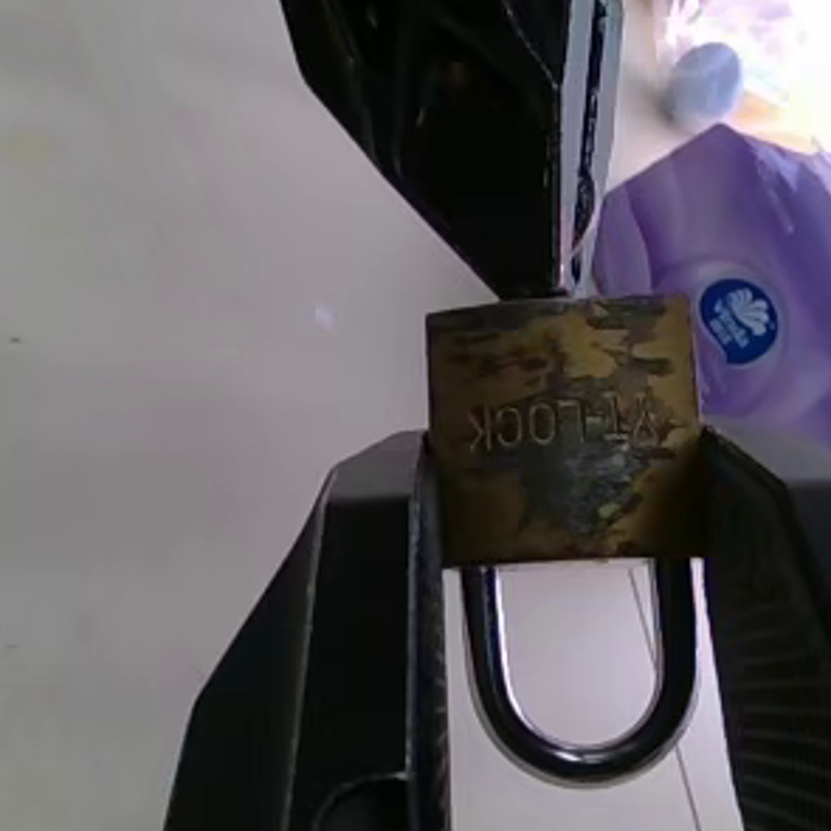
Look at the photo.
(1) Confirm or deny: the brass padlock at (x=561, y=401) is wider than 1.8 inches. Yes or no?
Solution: No
